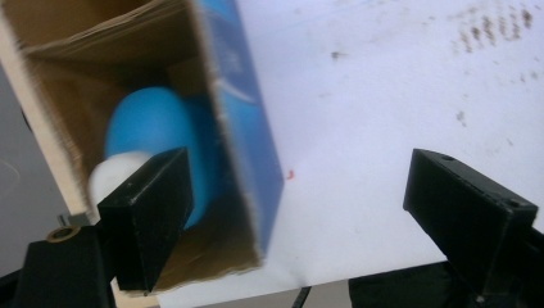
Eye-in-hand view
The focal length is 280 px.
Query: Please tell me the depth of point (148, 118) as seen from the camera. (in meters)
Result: 0.158
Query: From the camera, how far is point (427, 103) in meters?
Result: 0.287
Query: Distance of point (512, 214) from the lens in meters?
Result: 0.062
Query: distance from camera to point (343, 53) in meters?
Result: 0.284
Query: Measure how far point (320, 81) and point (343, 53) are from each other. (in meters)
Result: 0.036
